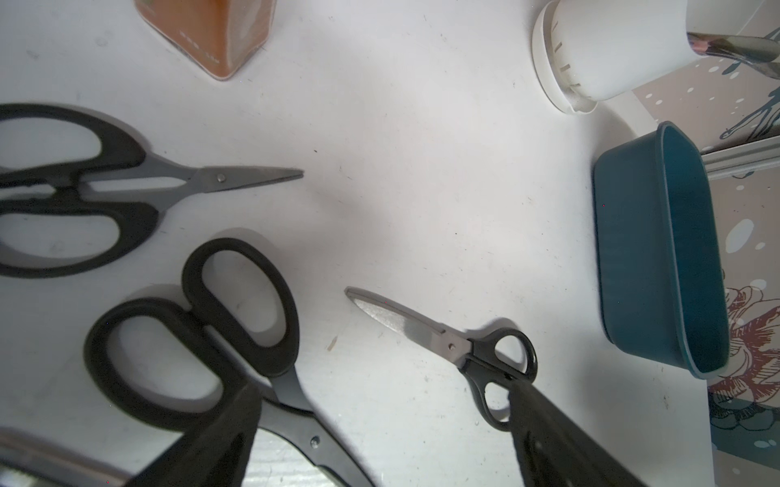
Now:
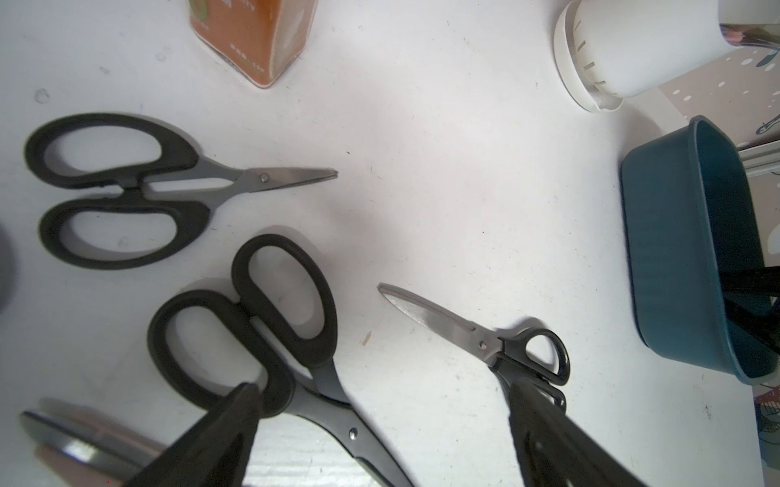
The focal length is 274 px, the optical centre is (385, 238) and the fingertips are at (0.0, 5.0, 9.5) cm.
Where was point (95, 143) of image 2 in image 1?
[21, 137]
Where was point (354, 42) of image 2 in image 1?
[324, 34]
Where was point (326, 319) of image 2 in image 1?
[288, 326]
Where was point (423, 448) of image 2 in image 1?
[389, 451]
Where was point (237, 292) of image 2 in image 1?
[189, 301]
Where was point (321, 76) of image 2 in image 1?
[286, 68]
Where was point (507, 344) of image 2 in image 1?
[476, 345]
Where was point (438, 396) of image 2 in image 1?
[406, 399]
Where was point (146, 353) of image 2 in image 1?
[82, 367]
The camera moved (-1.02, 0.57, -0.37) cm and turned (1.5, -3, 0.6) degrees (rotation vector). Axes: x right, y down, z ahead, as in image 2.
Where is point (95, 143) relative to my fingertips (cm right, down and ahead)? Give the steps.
Same point in image 1: (21, 137)
Lens distortion: small
Without the rotation = (21, 137) rotated by (-1.5, 3, -0.6) degrees = (60, 155)
Disparity in x = 60 - 95 = -35 px
Pixels from centre = 60 - 385 = -325 px
Depth = (focal length * move right - pixels from centre * move ahead) / disparity = (274 * (-1.02) - (-325) * (-0.37)) / (-35) = (-279.48 - 120.25) / (-35) = -399.73 / (-35) = 11.4 cm
Right of the camera ~ -12.1 cm
Down from the camera ~ -3.7 cm
From the fingertips = (right, down, depth) - fingertips = (-12.1, -3.7, 11.4) - (0.0, 5.0, 9.5) = (-12.1, -8.7, 1.9) cm
Is that point where the fingertips would close? no
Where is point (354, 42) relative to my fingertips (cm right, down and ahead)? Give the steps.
Same point in image 1: (324, 34)
Lens distortion: small
Without the rotation = (324, 34) rotated by (-1.5, 3, -0.6) degrees = (338, 47)
Disparity in x = 338 - 354 = -16 px
Pixels from centre = 338 - 385 = -47 px
Depth = (focal length * move right - pixels from centre * move ahead) / disparity = (274 * (-1.02) - (-47) * (-0.37)) / (-16) = (-279.48 - 17.39) / (-16) = -296.87 / (-16) = 18.6 cm
Right of the camera ~ -2.1 cm
Down from the camera ~ -12.5 cm
From the fingertips = (right, down, depth) - fingertips = (-2.1, -12.5, 18.6) - (0.0, 5.0, 9.5) = (-2.1, -17.5, 9.1) cm
Is that point where the fingertips would close? no
